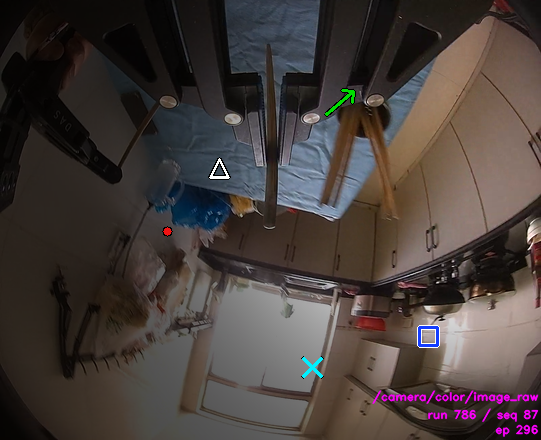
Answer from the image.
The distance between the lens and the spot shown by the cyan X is 68.9 inches.
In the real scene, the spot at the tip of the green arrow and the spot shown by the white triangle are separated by 24.6 inches, point to point.
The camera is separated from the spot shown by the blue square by 43.3 inches.
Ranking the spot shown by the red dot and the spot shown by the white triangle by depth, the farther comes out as the spot shown by the red dot.
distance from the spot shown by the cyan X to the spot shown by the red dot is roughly 77.7 inches
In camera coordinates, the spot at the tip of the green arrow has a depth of 2.4 inches.
